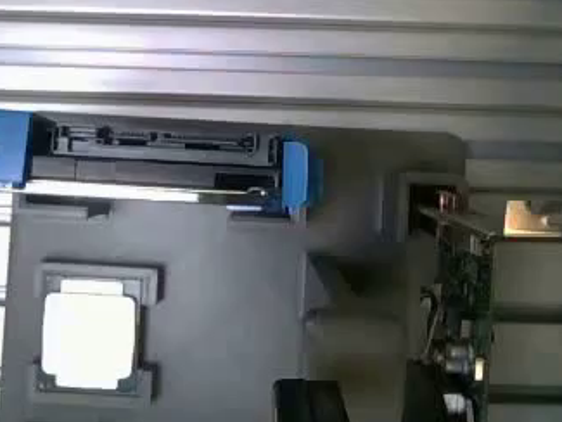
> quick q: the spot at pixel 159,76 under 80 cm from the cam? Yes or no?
yes
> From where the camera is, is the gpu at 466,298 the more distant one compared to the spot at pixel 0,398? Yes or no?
no
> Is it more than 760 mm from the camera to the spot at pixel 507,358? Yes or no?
no
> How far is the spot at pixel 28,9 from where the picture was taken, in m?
0.33 m
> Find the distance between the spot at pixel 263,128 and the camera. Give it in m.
0.33 m
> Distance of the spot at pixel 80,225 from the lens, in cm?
33 cm
